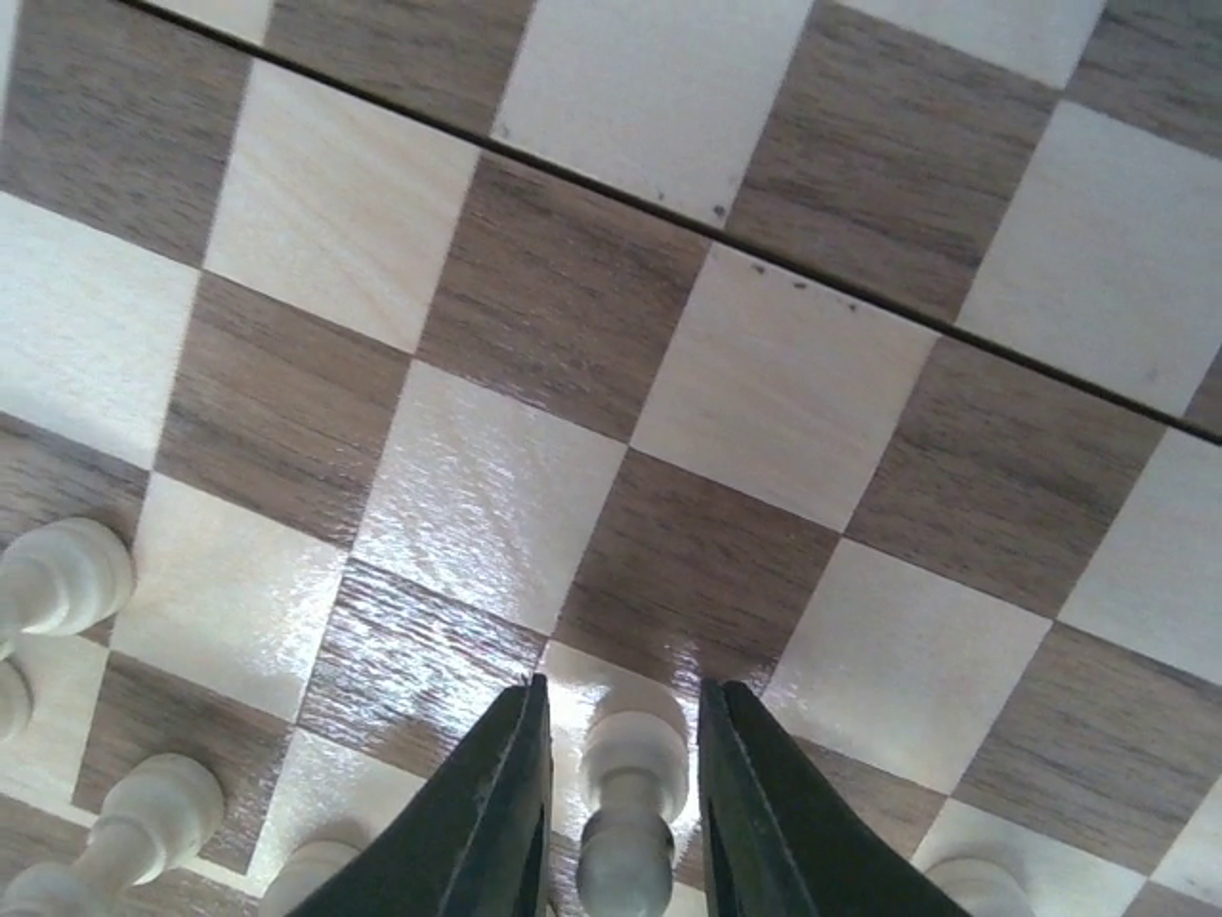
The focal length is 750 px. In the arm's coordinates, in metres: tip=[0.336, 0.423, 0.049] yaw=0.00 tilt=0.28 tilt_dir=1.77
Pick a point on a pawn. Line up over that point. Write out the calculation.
Pawn: pixel (163, 810)
Going straight down, the gripper lands at: (628, 684)
Offset right in the image ≈ -0.067 m
Offset up in the image ≈ -0.019 m
Image right, in the arm's axes = (cos(yaw), sin(yaw)) = (cos(0.00), sin(0.00)) = (1.000, 0.000)
Image up, in the arm's axes = (-sin(yaw), cos(yaw)) = (0.000, 1.000)
Move = offset right · image right + offset up · image up = -0.067 · (1.000, 0.000) + (-0.019) · (0.000, 1.000) = (-0.067, -0.019) m
Goal = tip + move = (0.336, 0.423) + (-0.067, -0.019) = (0.269, 0.404) m
Distance to move = √((-0.067)² + (-0.019)²) = 0.070 m
Lined up before moving (within 0.02 m)? 0.070 ≥ 0.02, so no
